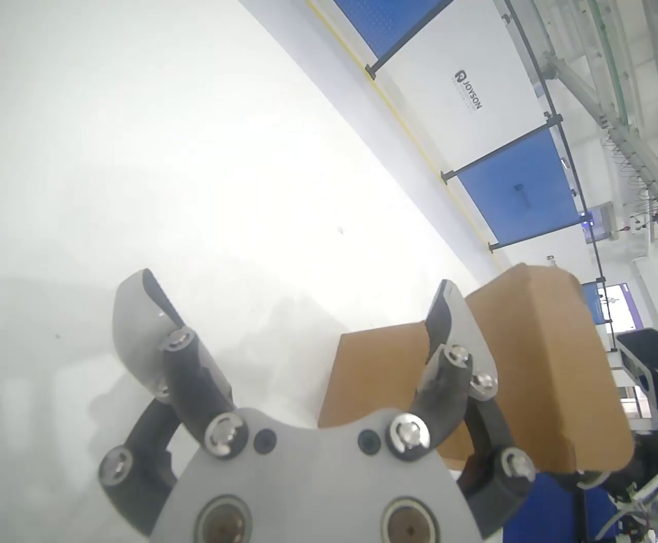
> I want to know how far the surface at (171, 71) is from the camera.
7.1 inches.
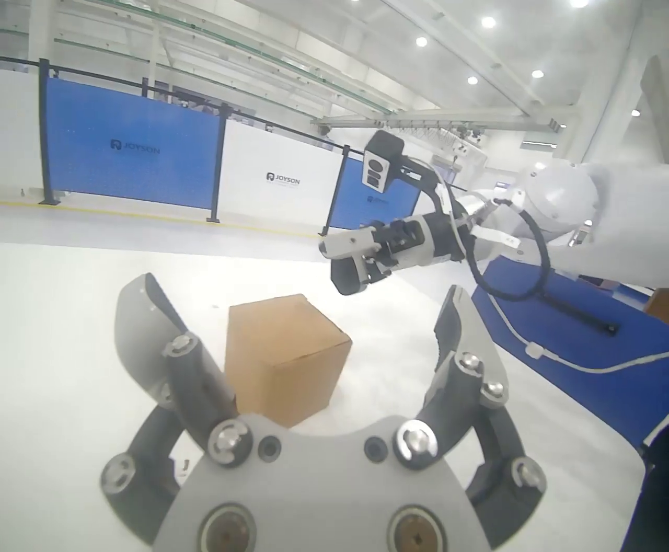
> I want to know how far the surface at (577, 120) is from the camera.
157.1 inches.
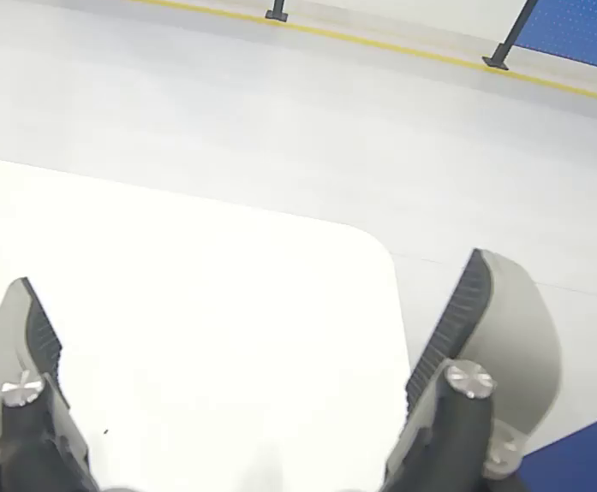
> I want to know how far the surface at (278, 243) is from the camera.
16.9 inches.
